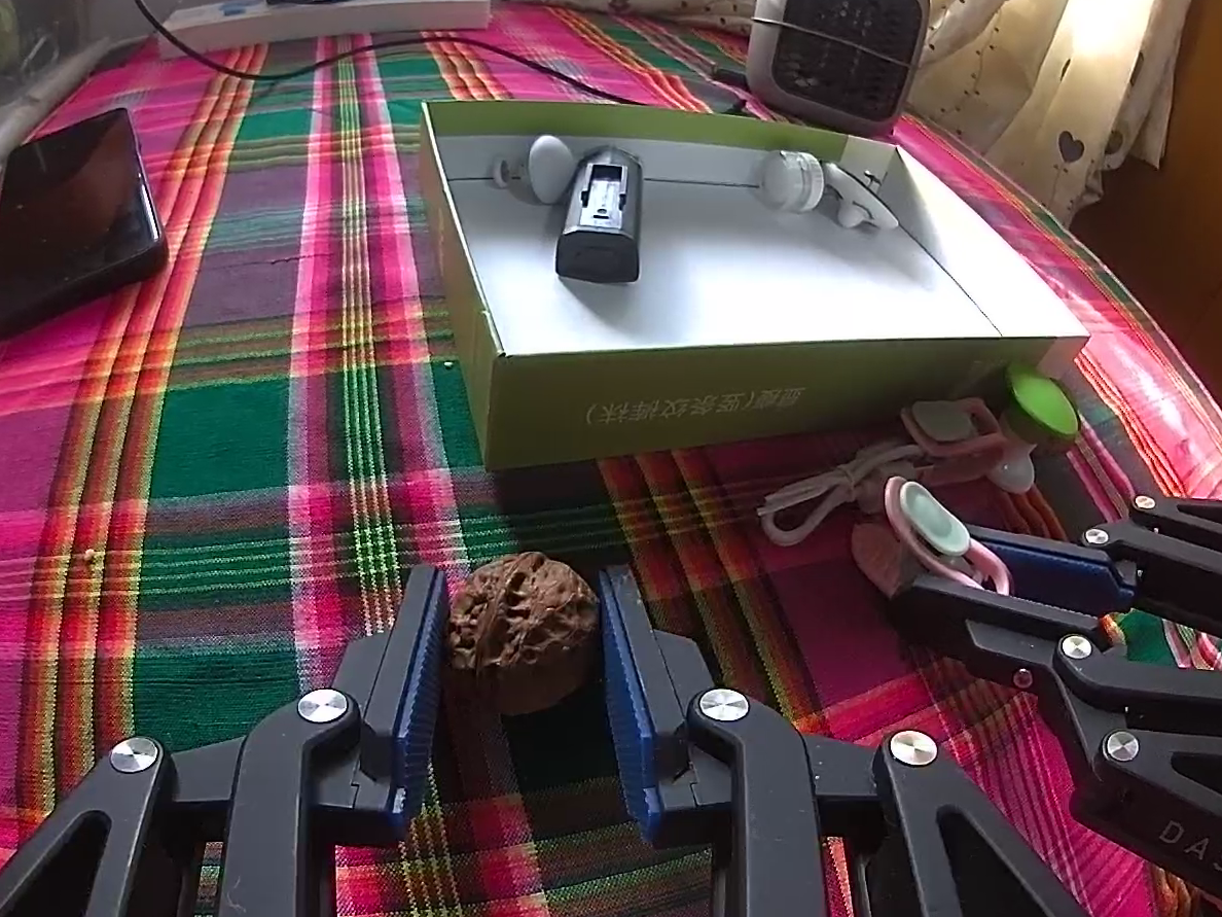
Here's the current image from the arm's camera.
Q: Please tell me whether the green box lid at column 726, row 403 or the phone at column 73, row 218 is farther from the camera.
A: the phone
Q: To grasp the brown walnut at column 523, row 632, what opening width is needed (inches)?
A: 1.1 inches
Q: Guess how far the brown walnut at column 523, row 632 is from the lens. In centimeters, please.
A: 10.2 centimeters
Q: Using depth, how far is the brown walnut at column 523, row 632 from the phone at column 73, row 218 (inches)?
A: 8.9 inches
